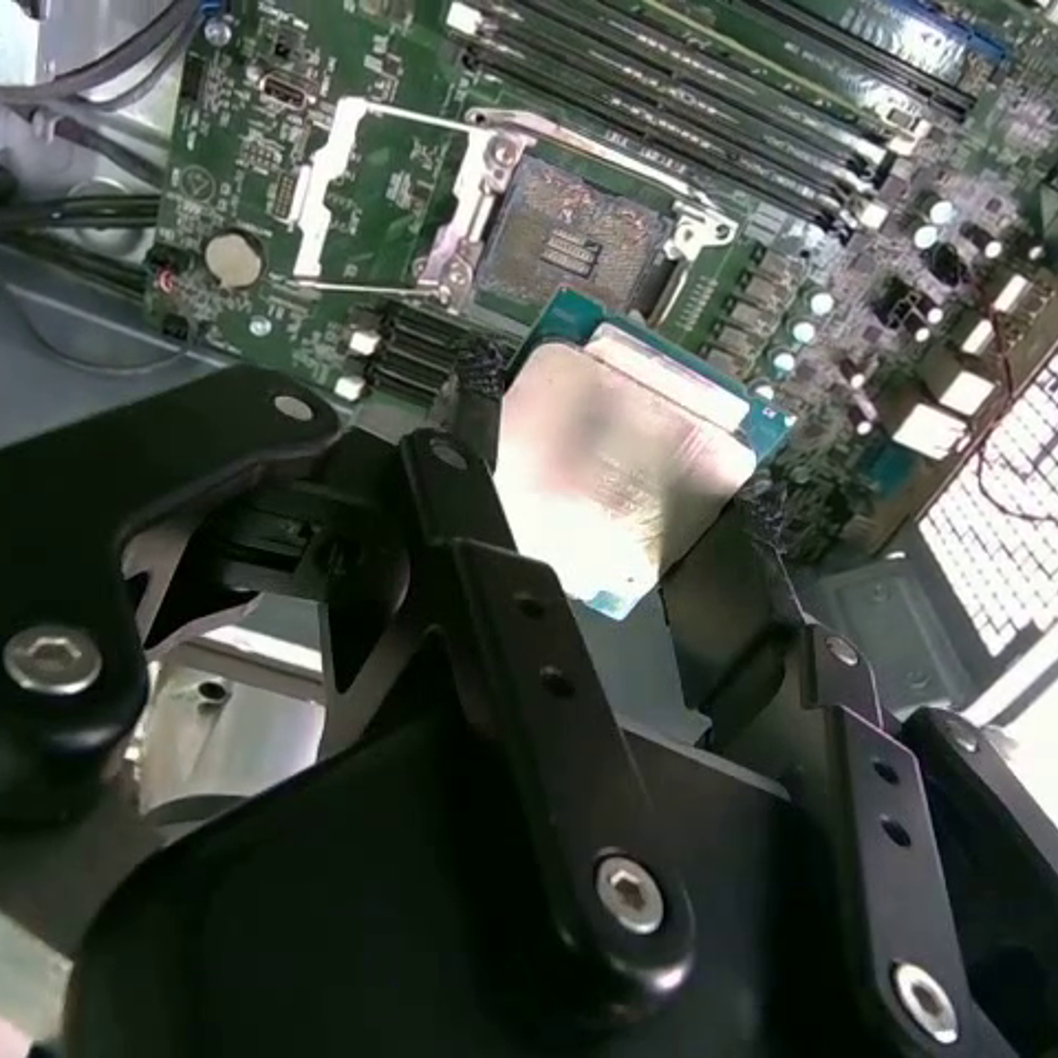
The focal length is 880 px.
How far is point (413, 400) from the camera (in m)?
0.352
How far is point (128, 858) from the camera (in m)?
0.063
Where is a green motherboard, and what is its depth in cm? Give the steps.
Position in the image: (792, 186)
Edge pixels: (153, 277), (1034, 277)
Size in the image = 1034 − 153 = 881 px
True size ≈ 32.2 cm
Depth = focal length × true size ÷ size in the image = 880 × 32.2 ÷ 881 = 32.2 cm
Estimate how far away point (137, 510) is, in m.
0.080
